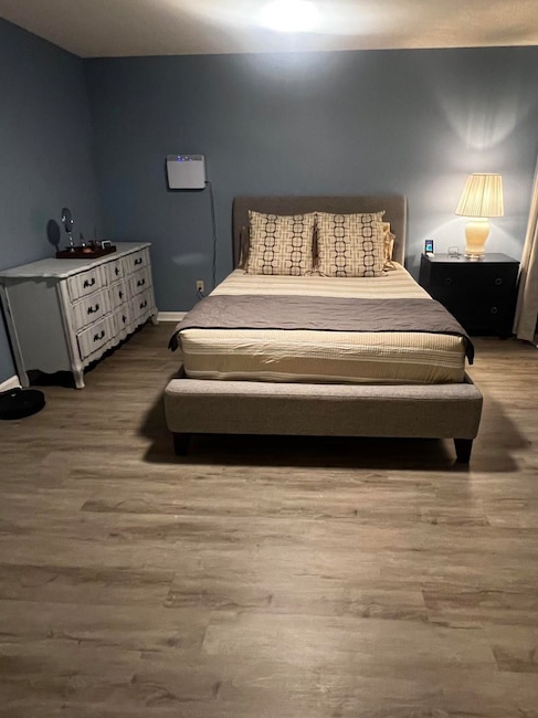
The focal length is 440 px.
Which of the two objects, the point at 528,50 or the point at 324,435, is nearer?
the point at 324,435

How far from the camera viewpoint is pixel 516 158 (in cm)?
362

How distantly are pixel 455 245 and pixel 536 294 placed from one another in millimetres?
826

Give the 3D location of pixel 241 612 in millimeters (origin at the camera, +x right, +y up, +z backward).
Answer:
(-87, -843, -1550)

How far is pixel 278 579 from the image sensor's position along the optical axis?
166 centimetres

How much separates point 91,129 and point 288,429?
347 centimetres

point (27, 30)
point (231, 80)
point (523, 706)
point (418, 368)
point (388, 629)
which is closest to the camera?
point (523, 706)

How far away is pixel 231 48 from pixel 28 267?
2.34 m

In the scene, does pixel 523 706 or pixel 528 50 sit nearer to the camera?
pixel 523 706

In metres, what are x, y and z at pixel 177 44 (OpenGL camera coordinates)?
(-0.71, 2.47, -3.40)

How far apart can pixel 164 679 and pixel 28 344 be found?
2.38 metres

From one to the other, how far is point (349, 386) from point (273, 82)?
2947 millimetres

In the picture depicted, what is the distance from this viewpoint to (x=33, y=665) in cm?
144

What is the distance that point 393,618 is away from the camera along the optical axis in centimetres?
149

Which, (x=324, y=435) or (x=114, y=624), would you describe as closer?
(x=114, y=624)

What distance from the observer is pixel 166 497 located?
6.90ft

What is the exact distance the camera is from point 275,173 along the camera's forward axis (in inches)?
156

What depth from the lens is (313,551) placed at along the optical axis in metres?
1.76

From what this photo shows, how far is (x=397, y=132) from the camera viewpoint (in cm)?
369

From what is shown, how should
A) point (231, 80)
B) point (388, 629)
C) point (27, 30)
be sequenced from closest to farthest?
1. point (388, 629)
2. point (27, 30)
3. point (231, 80)

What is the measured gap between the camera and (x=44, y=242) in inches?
135

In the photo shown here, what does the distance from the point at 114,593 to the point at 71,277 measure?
6.63 ft

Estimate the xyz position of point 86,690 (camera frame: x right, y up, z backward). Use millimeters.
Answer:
(-514, -943, -1367)
